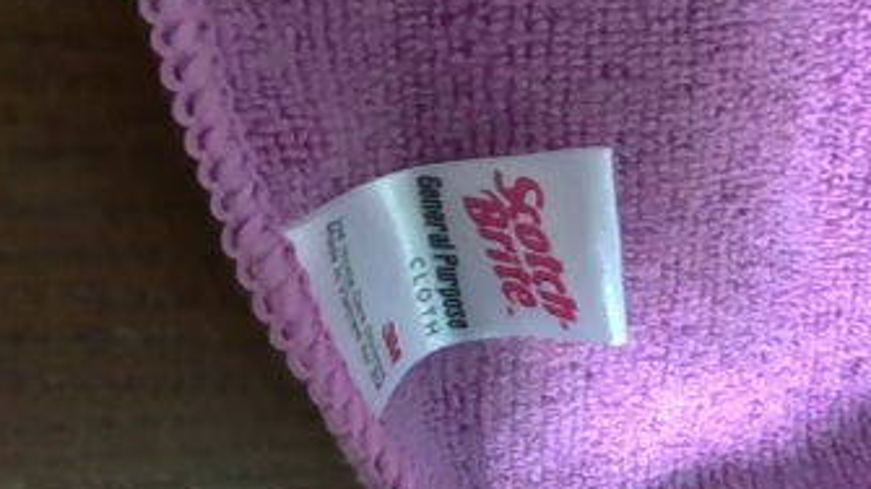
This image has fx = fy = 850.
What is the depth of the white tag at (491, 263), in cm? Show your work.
Actual size ≈ 3.0 cm
Opposite edges: (321, 313), (621, 225)
Apparent size = sqrt((621 - 321)^2 + (313 - 225)^2) = 313 px
Depth = focal length * actual size / apparent size = 850 * 3.0 / 313 = 8.1 cm
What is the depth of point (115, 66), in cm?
7.6
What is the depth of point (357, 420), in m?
0.077
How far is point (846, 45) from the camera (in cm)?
9.5
